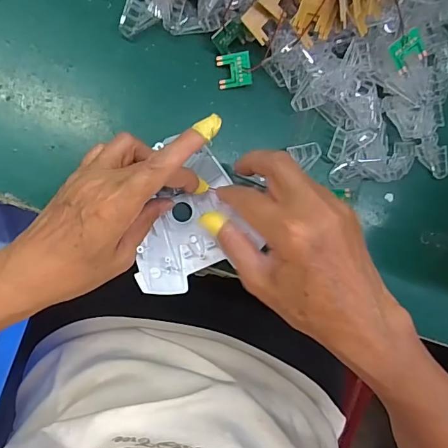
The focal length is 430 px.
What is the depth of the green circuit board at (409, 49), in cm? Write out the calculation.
Edge pixels: (392, 60), (423, 40)
Real size ≈ 2.7 cm
Size in pixels = √((423 - 392)² + (60 - 40)²) = 37 px
Depth = focal length × real size / size in pixels = 430 × 2.7 / 37 = 31.4 cm
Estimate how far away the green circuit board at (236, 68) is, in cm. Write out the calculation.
Edge pixels: (231, 53), (236, 87)
Real size ≈ 2.7 cm
Size in pixels = √((236 - 231)² + (87 - 53)²) = 34 px
Depth = focal length × real size / size in pixels = 430 × 2.7 / 34 = 34.1 cm
